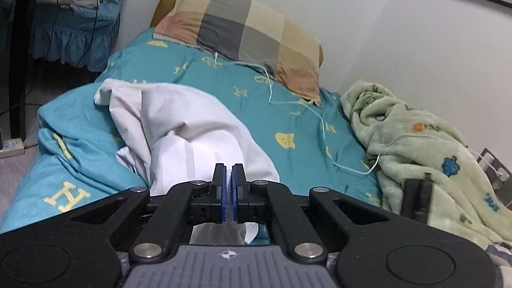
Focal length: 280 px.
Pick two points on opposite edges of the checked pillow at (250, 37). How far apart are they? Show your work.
True span: about 71.4 cm
Edges: (170, 4), (320, 66)
Apparent span = sqrt((320 - 170)^2 + (66 - 4)^2) = 162 px
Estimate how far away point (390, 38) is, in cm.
124.0
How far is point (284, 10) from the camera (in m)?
1.326
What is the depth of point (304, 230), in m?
0.069
